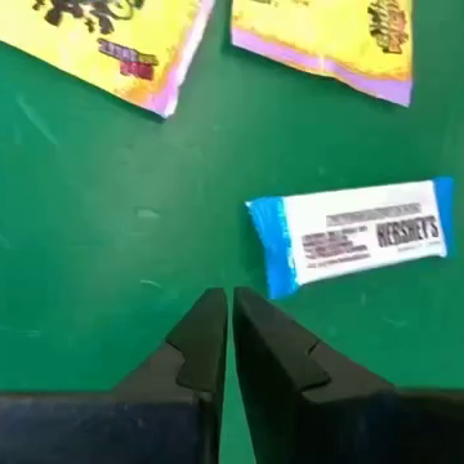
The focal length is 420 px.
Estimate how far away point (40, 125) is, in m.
0.123
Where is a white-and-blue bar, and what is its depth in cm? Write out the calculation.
Location: (355, 235)
Edge pixels: (348, 188), (368, 270)
Size in the image = √((368 - 348)² + (270 - 188)²) = 84 px
Actual size ≈ 3.0 cm
Depth = focal length × actual size / size in the image = 420 × 3.0 / 84 = 15.0 cm
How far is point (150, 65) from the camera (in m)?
0.134
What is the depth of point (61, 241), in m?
0.122
